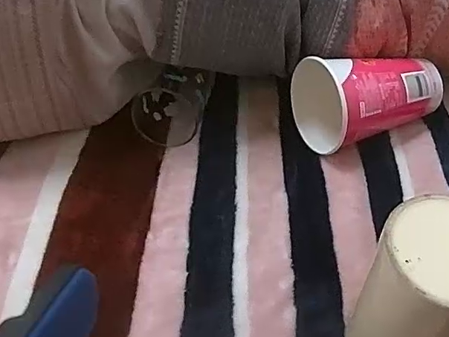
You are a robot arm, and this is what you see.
Give me the width of the pink paper cup at 343,103, please. Tell me briefly.
Answer: I'd say 6.6 centimeters.
The pink paper cup at 343,103 and the mug at 417,314: which of them is farther from the lens? Tell me briefly.
Answer: That would be the pink paper cup.
Tell me the actual length of the pink paper cup at 343,103. Tell me briefly.
Answer: 13.6 centimeters or so.
